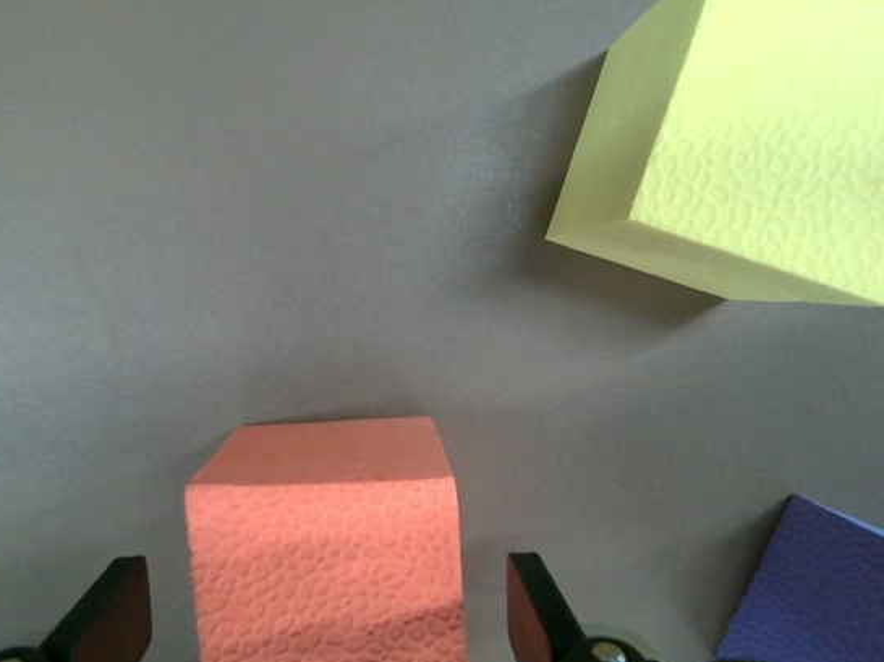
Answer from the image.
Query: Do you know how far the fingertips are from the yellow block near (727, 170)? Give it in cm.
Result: 13.2 cm
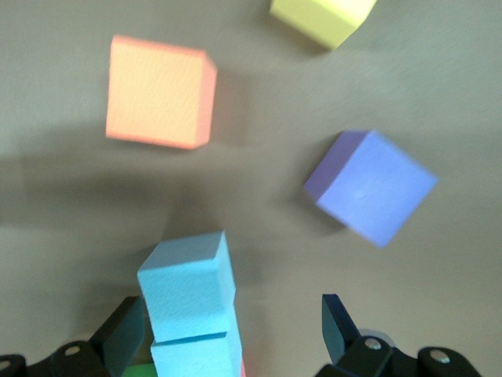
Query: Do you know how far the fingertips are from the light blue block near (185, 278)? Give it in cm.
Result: 6.6 cm
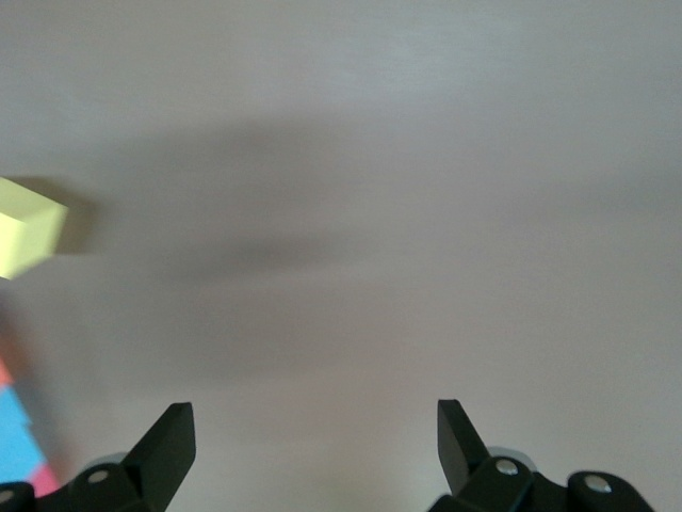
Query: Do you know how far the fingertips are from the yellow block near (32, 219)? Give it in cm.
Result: 34.6 cm
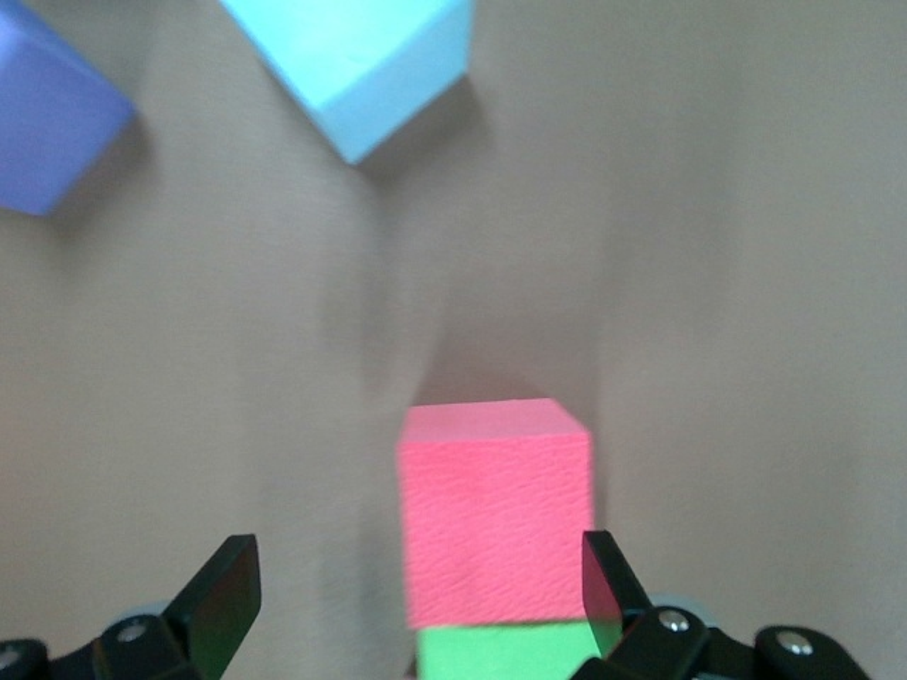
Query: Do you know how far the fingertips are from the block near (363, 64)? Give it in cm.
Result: 14.4 cm
